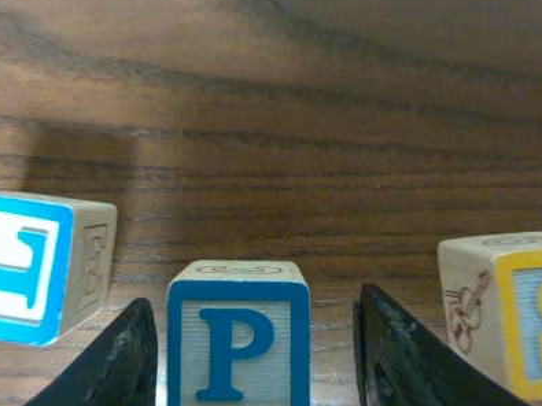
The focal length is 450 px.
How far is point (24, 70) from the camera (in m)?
0.13
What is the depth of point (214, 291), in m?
0.09
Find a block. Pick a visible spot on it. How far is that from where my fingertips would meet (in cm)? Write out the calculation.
Where the fingertips would meet: pixel (243, 333), depth ~ 9.5 cm
Block: pixel (238, 301), depth ~ 9.2 cm
Ahead = object depth - fingertip depth = 9.2 - 9.5 = -0.3 cm
Right of the fingertips ~ -0.1 cm
Down from the fingertips ~ -0.8 cm
Straight-line distance = sqrt(ahead**2 + right**2 + down**2) = sqrt((-0.3)**2 + (-0.1)**2 + (-0.8)**2) = 0.9 cm
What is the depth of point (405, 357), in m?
0.07
